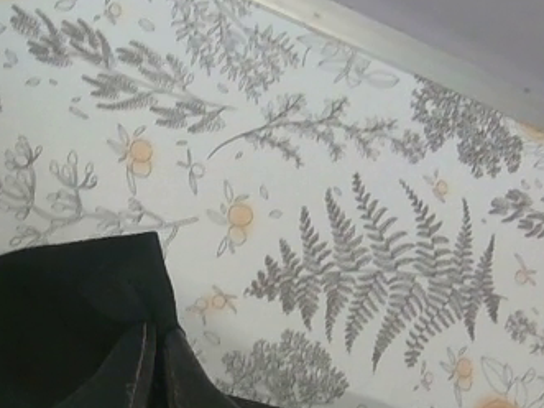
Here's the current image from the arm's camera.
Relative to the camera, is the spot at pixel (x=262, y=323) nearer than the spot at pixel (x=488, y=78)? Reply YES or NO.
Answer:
YES
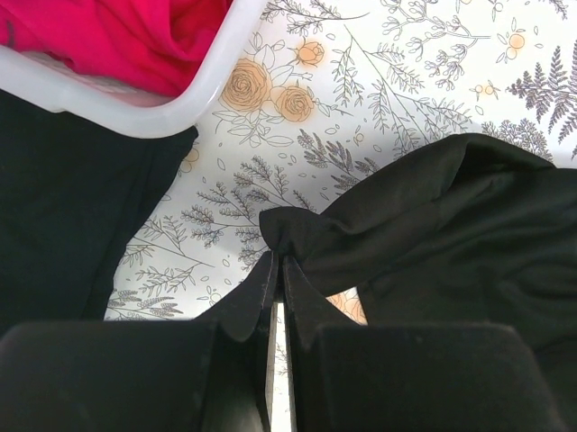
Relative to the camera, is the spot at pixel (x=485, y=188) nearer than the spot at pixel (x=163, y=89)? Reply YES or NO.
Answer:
NO
